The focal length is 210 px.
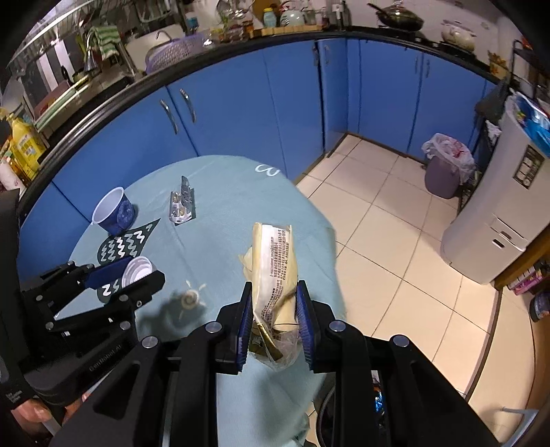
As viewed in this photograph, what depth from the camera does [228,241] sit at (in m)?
0.256

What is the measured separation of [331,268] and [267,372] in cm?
12.4

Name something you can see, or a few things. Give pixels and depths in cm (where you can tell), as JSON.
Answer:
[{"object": "lined grey trash bin", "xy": [445, 169], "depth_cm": 79.5}, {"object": "white appliance", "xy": [498, 213]}, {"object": "cream tissue pack wrapper", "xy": [275, 268], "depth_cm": 12.1}, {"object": "small crumpled scrap", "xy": [182, 207], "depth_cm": 30.0}]

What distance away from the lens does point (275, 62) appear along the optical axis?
0.592m

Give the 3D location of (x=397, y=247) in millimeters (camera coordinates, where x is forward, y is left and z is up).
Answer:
(833, -547, -64)

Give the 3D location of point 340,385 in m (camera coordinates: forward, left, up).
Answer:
(0.049, -0.019, -0.045)

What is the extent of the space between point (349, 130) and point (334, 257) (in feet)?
4.633

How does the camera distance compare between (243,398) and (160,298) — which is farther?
(160,298)

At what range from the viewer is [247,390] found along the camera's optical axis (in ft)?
0.504

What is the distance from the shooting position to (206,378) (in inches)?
2.00

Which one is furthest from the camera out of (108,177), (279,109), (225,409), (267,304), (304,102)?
(304,102)

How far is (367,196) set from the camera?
1.021 meters

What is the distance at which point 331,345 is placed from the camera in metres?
0.070

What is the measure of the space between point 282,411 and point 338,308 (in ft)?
0.378

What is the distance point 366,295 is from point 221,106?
844mm

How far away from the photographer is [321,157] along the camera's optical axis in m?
1.227

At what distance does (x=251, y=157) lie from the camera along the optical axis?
77.5 centimetres

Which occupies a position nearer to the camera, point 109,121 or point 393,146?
point 109,121
